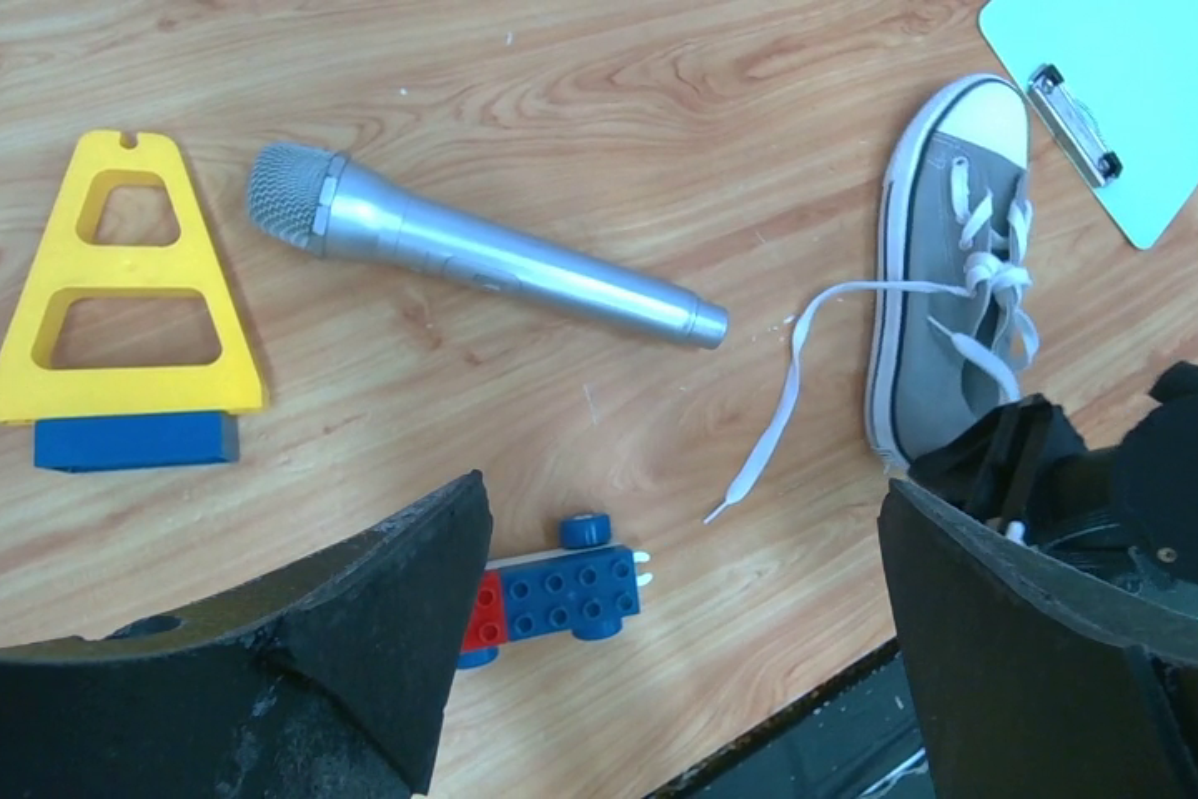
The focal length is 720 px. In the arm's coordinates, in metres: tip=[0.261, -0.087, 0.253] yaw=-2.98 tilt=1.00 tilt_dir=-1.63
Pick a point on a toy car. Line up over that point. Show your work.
Toy car: pixel (554, 596)
Going straight down, the gripper lands at: (534, 469)
Error right in the image ≈ 0.005 m
Error up in the image ≈ -0.059 m
Image right, in the arm's axes = (cos(yaw), sin(yaw)) = (cos(-2.98), sin(-2.98)) = (-0.987, -0.161)
Image up, in the arm's axes = (-sin(yaw), cos(yaw)) = (0.161, -0.987)
Move = error right × image right + error up × image up = 0.005 × (-0.987, -0.161) + (-0.059) × (0.161, -0.987) = (-0.014, 0.057) m
Goal = tip + move = (0.261, -0.087) + (-0.014, 0.057) = (0.247, -0.030) m
Distance to move = √((-0.014)² + 0.057²) = 0.059 m
Lined up to begin with (within 0.02 m)? 0.059 ≥ 0.02, so no
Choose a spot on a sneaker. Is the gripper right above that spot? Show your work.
Sneaker: pixel (945, 300)
Going straight down, the gripper lands at: (534, 469)
Error right in the image ≈ 0.244 m
Error up in the image ≈ 0.105 m
Image right, in the arm's axes = (cos(yaw), sin(yaw)) = (cos(-2.98), sin(-2.98)) = (-0.987, -0.161)
Image up, in the arm's axes = (-sin(yaw), cos(yaw)) = (0.161, -0.987)
Move = error right × image right + error up × image up = 0.244 × (-0.987, -0.161) + 0.105 × (0.161, -0.987) = (-0.224, -0.143) m
Goal = tip + move = (0.261, -0.087) + (-0.224, -0.143) = (0.037, -0.230) m
Distance to move = √((-0.224)² + (-0.143)²) = 0.266 m
Lined up (within 0.02 m)? 0.266 ≥ 0.02, so no
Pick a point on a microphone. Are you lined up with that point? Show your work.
Microphone: pixel (470, 252)
Going straight down, the gripper lands at: (534, 469)
Error right in the image ≈ -0.038 m
Error up in the image ≈ 0.102 m
Image right, in the arm's axes = (cos(yaw), sin(yaw)) = (cos(-2.98), sin(-2.98)) = (-0.987, -0.161)
Image up, in the arm's axes = (-sin(yaw), cos(yaw)) = (0.161, -0.987)
Move = error right × image right + error up × image up = -0.038 × (-0.987, -0.161) + 0.102 × (0.161, -0.987) = (0.054, -0.095) m
Goal = tip + move = (0.261, -0.087) + (0.054, -0.095) = (0.315, -0.182) m
Distance to move = √(0.054² + (-0.095)²) = 0.109 m
Lined up (within 0.02 m)? 0.109 ≥ 0.02, so no
